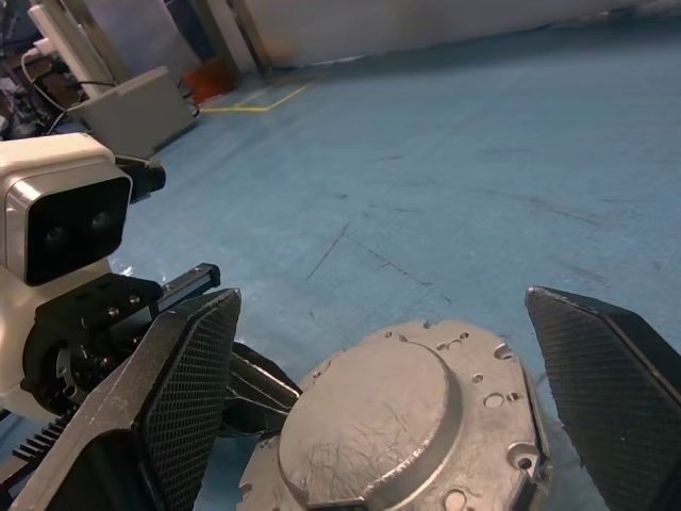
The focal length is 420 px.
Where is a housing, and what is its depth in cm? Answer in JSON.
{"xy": [501, 426], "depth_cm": 10.1}
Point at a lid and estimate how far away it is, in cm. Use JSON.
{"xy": [366, 422], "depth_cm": 11.2}
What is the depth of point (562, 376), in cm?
8.7
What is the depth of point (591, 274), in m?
0.20
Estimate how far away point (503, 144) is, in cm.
33.7
